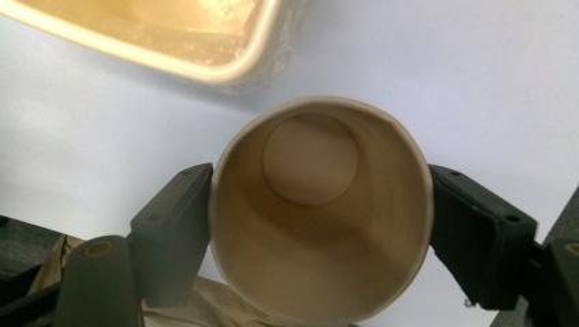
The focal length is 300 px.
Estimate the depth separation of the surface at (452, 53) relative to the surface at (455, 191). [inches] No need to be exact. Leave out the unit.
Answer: 8
